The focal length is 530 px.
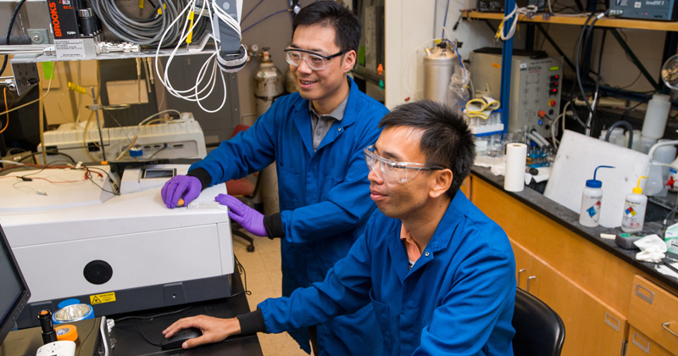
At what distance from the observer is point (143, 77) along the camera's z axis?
2984 mm

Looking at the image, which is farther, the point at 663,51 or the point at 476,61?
the point at 476,61

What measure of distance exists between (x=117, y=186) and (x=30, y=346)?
57 centimetres

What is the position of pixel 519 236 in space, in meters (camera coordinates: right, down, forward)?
(0.82, 0.26, 2.42)

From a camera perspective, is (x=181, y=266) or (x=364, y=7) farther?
(x=364, y=7)

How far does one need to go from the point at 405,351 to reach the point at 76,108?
2527 mm

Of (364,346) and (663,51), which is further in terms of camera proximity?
(663,51)

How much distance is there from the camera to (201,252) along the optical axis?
146 cm

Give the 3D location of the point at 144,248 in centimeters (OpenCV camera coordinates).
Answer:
(-52, 19, 142)

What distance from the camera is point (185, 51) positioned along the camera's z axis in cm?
132

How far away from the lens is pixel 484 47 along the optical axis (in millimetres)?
3090

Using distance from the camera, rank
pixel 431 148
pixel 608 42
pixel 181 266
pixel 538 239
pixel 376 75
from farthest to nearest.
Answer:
1. pixel 376 75
2. pixel 608 42
3. pixel 538 239
4. pixel 181 266
5. pixel 431 148

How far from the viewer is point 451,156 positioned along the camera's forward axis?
3.90 ft

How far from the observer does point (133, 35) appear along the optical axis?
132cm

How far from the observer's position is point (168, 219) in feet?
4.65

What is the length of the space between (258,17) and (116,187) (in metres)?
2.84

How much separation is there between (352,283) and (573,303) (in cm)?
110

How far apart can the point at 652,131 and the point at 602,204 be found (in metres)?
0.45

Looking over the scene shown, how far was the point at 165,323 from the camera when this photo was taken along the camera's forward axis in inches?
57.6

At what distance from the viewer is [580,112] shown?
9.26ft

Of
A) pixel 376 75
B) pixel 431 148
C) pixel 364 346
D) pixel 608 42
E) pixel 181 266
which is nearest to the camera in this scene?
pixel 431 148

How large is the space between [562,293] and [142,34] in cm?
178

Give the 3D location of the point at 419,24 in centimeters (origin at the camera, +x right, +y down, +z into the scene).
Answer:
(44, -85, 296)
